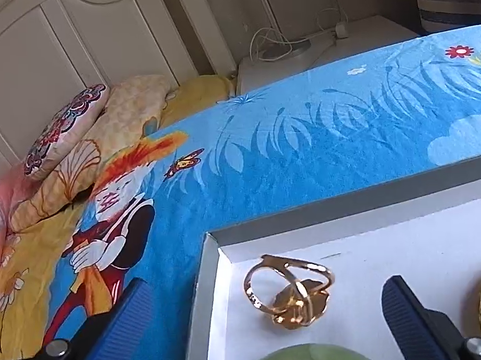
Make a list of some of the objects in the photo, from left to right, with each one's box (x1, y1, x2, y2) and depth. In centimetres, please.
yellow pillow: [10, 75, 172, 233], 83.0 cm
colorful patterned pillow: [23, 84, 109, 182], 73.5 cm
yellow pillow: [160, 75, 234, 128], 88.1 cm
white nightstand: [238, 15, 418, 94], 79.8 cm
gold ring: [243, 254, 335, 329], 15.1 cm

